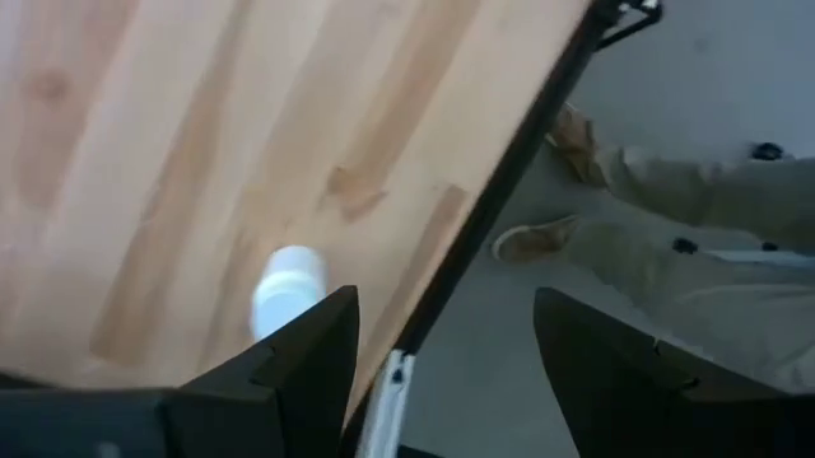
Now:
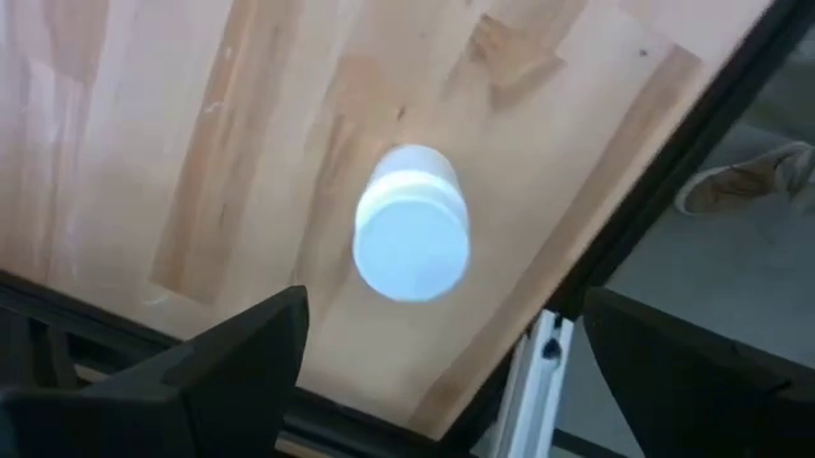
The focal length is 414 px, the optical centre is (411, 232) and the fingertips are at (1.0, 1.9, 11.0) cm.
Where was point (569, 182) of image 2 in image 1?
[398, 266]
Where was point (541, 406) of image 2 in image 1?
[391, 417]
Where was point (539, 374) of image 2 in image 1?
[389, 396]
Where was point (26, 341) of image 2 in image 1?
out of view
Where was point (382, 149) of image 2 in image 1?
[273, 248]
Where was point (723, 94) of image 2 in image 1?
[482, 214]
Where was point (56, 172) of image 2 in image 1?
[10, 272]
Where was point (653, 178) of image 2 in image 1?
[449, 263]
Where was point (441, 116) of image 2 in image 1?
[312, 226]
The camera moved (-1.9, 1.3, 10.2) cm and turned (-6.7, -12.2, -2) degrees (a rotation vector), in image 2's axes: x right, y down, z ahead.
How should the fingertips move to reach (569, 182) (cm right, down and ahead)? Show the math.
Match in image 1: (398, 266)
Lens distortion: small
With the camera's turn undone = (398, 266) rotated by (6.7, 12.2, 2) degrees = (487, 219)
Shift in x = 487 − 569 = -82 px
Pixels from centre = 487 − 411 = 76 px
Depth = (focal length × move right − pixels from centre × move ahead) / shift = (414 × (-1.9) − 76 × 10.2) / (-82) = (-786.6 − 775.2) / (-82) = -1561.8 / (-82) = 19.0 cm
Right of the camera = (x − centre x) × depth / focal length = (569 − 411) × 19.0 / 414 = 7.3 cm
Down from the camera = (y − centre y) × depth / focal length = (182 − 232) × 19.0 / 414 = -2.3 cm
From the fingertips = (right, down, depth) − fingertips = (7.3, -2.3, 19.0) − (1.0, 1.9, 11.0) = (6.3, -4.2, 8.0) cm
Would closing now pinch that exact spot? no
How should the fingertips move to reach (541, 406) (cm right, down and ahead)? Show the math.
Match in image 1: (391, 417)
Lens distortion: small
With the camera's turn undone = (391, 417) rotated by (6.7, 12.2, 2) degrees = (473, 364)
Shift in x = 473 − 541 = -68 px
Pixels from centre = 473 − 411 = 62 px
Depth = (focal length × move right − pixels from centre × move ahead) / shift = (414 × (-1.9) − 62 × 10.2) / (-68) = (-786.6 − 632.4) / (-68) = -1419 / (-68) = 20.9 cm
Right of the camera = (x − centre x) × depth / focal length = (541 − 411) × 20.9 / 414 = 6.6 cm
Down from the camera = (y − centre y) × depth / focal length = (406 − 232) × 20.9 / 414 = 8.8 cm
From the fingertips = (right, down, depth) − fingertips = (6.6, 8.8, 20.9) − (1.0, 1.9, 11.0) = (5.6, 6.9, 9.9) cm
Would closing now pinch that exact spot? no
